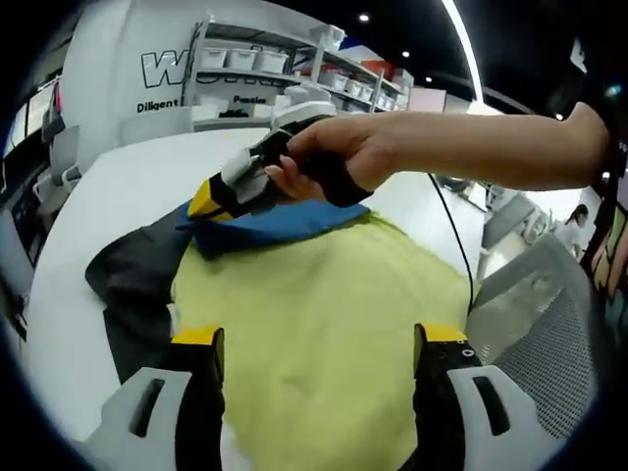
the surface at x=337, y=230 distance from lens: 0.318 meters
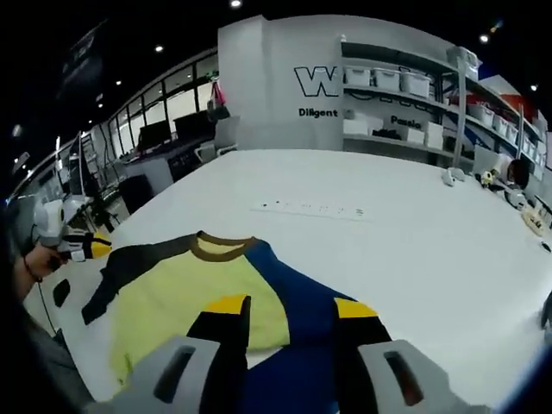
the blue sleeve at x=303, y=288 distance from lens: 0.219 meters
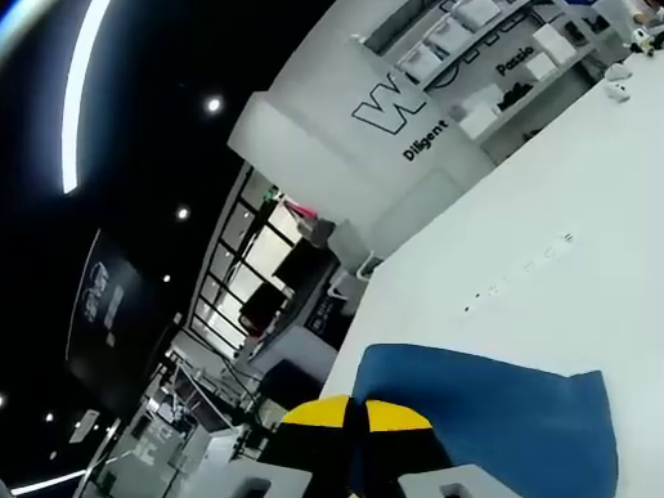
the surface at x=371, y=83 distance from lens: 2.182 meters
